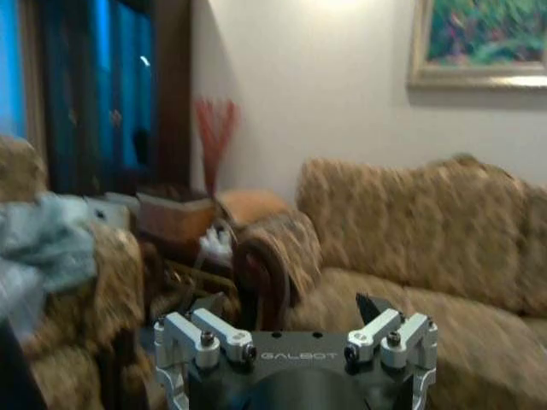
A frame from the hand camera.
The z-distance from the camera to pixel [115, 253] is 1.1 meters.
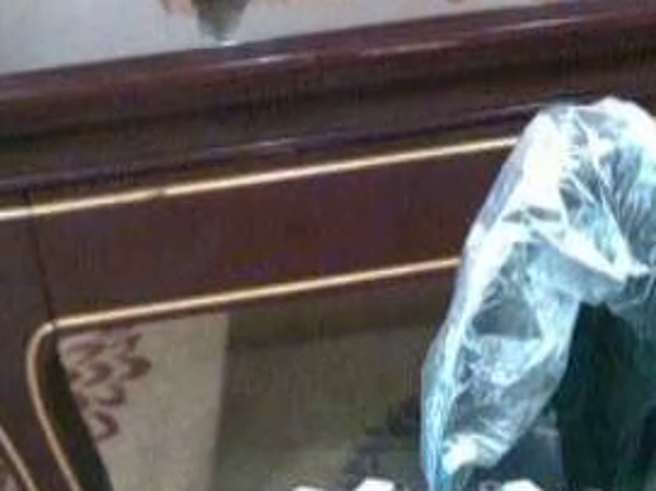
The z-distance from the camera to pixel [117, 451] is 1.2 meters.
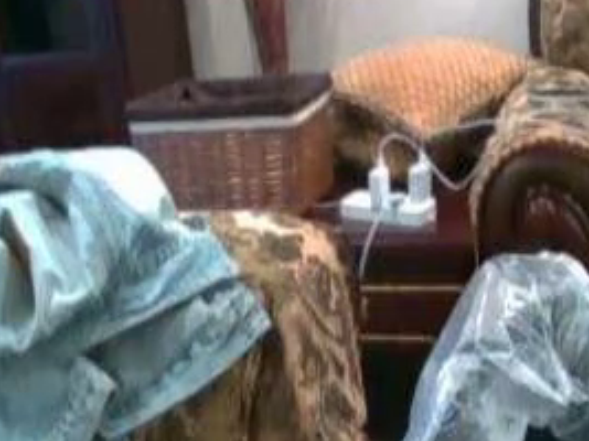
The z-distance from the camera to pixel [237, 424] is 0.9 meters.
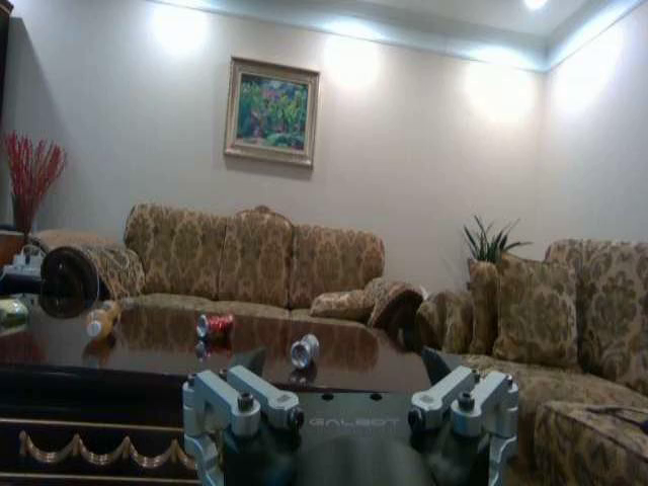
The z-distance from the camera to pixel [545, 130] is 3.1 meters.
